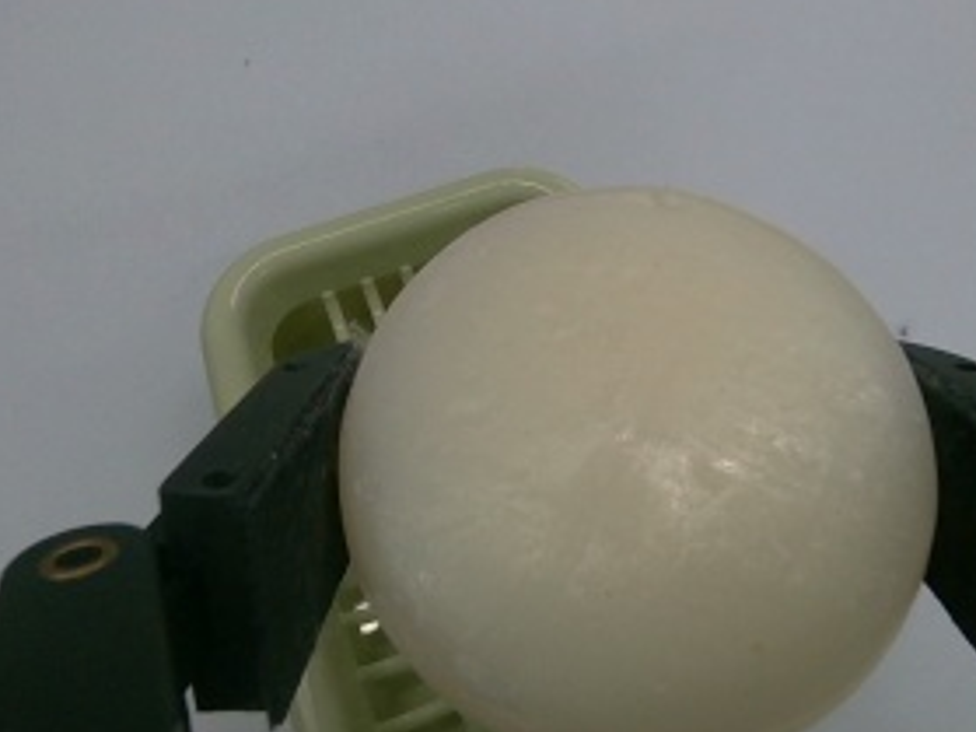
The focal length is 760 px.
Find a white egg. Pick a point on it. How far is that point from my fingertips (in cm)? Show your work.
Where the fingertips would meet: pixel (603, 397), depth ≈ 11.4 cm
White egg: pixel (638, 460), depth ≈ 7.2 cm
Ahead = object depth − fingertip depth = 7.2 − 11.4 = -4.2 cm
Right of the fingertips ≈ 0.0 cm
Down from the fingertips ≈ 0.3 cm
Distance = √(ahead² + right² + down²) = √((-4.2)² + 0.0² + 0.3²) = 4.2 cm
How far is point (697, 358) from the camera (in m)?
0.075
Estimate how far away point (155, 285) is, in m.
0.190
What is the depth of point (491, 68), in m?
0.222
